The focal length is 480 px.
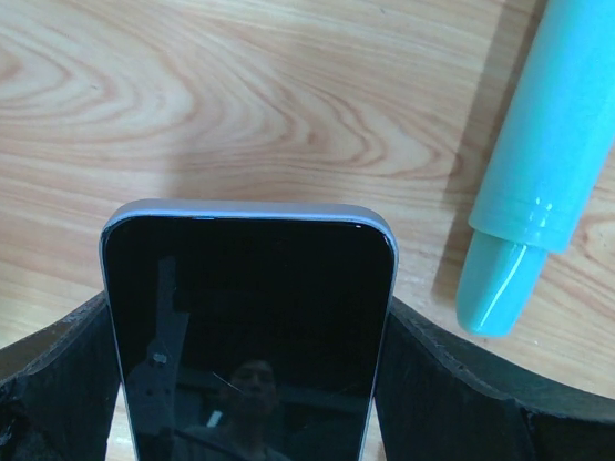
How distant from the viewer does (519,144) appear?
0.16 metres

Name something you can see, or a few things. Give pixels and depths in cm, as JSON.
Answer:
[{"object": "teal tube", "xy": [551, 137], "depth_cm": 15.7}]

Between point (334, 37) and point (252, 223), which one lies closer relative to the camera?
point (252, 223)

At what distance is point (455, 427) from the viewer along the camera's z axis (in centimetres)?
8.8

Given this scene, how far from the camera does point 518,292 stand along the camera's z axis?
6.66 inches

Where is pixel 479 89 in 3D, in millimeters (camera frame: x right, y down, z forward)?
(61, -51, 182)

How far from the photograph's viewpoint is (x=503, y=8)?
0.18 meters

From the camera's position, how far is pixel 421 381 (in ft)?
0.34

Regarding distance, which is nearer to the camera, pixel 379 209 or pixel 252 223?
pixel 252 223

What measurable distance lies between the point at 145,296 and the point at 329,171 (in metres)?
0.09

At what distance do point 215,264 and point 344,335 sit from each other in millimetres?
39

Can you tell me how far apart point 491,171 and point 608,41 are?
4.8cm

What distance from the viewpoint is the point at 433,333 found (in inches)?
4.31

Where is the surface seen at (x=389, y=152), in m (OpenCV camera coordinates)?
(0.030, -0.029, 0.183)

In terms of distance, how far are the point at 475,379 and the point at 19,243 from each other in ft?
0.55

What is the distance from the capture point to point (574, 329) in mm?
200

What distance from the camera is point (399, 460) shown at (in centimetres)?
11.7

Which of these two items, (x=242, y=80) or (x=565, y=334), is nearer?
(x=242, y=80)
